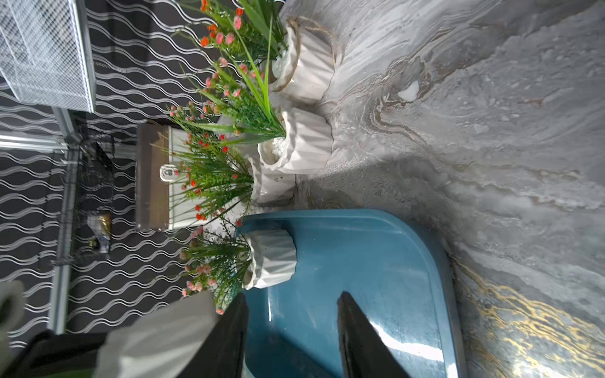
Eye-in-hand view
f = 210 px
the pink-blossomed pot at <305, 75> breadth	7.9 centimetres.
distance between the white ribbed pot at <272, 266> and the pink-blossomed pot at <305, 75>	27.4 centimetres.
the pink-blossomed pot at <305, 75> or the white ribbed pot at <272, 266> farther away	The white ribbed pot.
